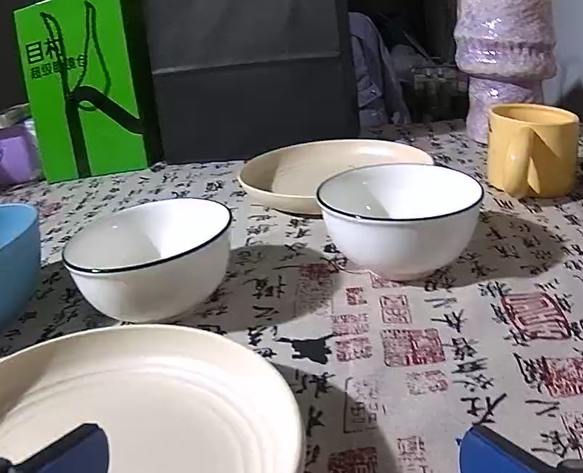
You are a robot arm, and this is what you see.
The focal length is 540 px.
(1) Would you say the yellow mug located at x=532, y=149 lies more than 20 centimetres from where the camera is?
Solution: Yes.
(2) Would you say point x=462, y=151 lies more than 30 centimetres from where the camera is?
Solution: Yes.
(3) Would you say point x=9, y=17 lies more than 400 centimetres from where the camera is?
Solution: No.
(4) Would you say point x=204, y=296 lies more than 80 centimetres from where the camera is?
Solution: No.
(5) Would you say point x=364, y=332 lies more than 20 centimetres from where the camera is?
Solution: Yes.
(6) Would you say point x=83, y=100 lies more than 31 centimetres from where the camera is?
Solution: Yes.
